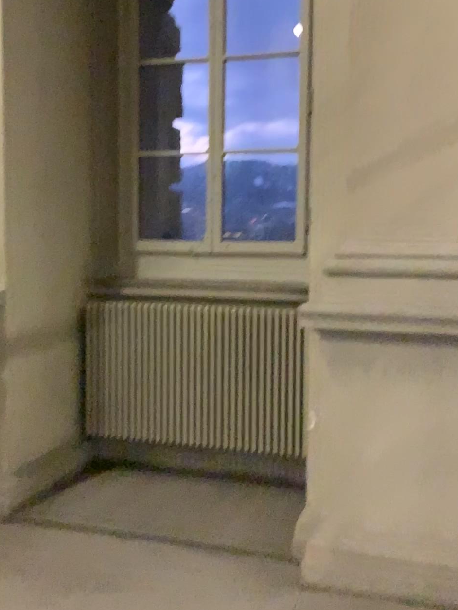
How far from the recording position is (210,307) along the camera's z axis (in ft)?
16.0

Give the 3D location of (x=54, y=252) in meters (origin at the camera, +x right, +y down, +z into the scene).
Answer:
(-1.11, -0.33, 4.91)

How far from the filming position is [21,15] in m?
4.47

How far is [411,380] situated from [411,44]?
151 cm

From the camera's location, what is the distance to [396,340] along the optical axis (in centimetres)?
355

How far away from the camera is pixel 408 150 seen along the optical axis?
3.53m

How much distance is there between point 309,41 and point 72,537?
2.89 meters

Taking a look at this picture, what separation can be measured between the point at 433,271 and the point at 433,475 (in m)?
0.91

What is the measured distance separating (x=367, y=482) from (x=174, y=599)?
1030mm

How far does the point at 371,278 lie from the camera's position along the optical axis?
140 inches

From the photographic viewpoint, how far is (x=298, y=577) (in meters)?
3.77

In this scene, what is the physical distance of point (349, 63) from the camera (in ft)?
11.8

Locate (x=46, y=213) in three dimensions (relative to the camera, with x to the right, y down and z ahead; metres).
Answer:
(-1.14, -0.58, 4.81)

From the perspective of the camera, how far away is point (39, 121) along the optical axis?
468 centimetres

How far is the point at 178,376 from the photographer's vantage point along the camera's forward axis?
4972mm

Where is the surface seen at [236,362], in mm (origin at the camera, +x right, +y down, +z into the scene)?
(46, 355, 4853)

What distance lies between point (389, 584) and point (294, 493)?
3.87 ft
